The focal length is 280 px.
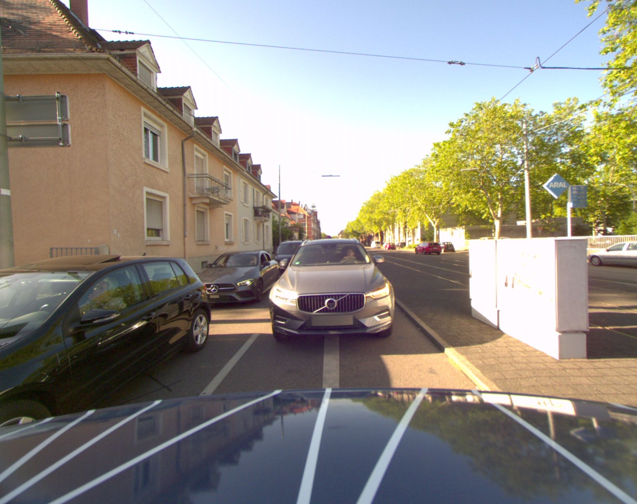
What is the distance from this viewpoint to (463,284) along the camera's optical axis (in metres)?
9.72

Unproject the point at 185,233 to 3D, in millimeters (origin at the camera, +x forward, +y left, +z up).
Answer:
(14112, 6472, 901)

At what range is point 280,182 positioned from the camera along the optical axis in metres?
38.7

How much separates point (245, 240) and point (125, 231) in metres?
14.2

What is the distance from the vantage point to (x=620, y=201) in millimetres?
43944

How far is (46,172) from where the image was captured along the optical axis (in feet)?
31.1

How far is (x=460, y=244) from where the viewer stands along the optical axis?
42.2 meters

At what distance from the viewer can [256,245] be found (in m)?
27.6

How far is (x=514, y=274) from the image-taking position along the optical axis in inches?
151

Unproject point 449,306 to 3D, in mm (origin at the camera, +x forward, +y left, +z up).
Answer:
(6593, -3078, -1277)

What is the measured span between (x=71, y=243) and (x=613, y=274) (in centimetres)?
2105

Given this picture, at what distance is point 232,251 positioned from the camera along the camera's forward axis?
21.0 metres

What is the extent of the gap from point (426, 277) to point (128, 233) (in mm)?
11615

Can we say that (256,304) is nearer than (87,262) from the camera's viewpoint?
Yes

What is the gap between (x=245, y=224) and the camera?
24.9m

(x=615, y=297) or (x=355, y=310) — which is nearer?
(x=355, y=310)

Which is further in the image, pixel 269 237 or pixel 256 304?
pixel 269 237

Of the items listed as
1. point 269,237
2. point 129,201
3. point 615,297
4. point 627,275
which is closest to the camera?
point 615,297

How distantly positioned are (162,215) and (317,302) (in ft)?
37.6

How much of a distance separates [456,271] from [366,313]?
11.4 meters

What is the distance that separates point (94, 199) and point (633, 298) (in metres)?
15.6

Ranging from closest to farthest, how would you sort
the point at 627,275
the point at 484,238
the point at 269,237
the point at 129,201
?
the point at 129,201
the point at 627,275
the point at 269,237
the point at 484,238

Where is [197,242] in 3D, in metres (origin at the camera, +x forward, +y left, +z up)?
(16.02, 6.68, 0.54)
